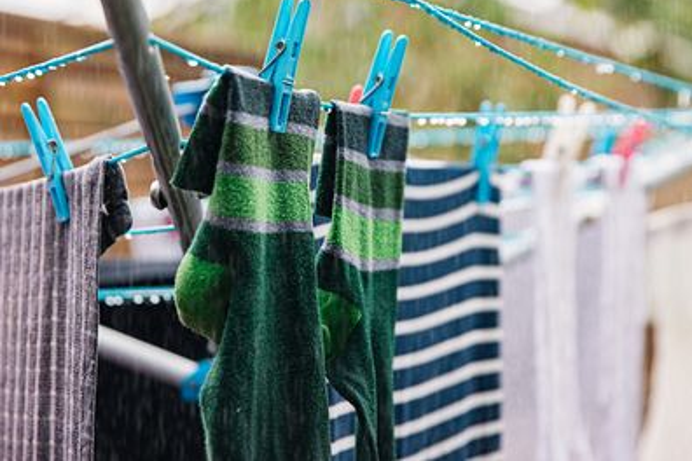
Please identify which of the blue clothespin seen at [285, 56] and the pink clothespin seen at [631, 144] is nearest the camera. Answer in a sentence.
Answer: The blue clothespin is closest.
